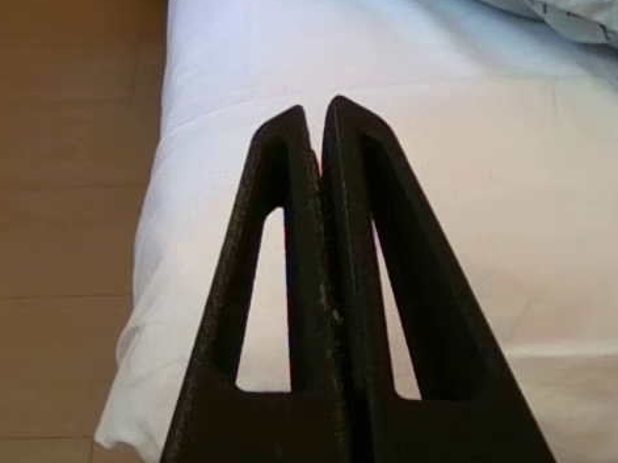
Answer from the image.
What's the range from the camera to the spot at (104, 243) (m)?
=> Around 1.186 meters.
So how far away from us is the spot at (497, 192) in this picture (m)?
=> It's about 0.414 meters away.
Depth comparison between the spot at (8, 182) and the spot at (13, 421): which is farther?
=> The spot at (8, 182) lies farther out.
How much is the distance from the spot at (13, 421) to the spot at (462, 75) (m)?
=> Roughly 0.757 meters in a straight line.
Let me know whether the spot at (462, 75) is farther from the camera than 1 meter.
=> nope
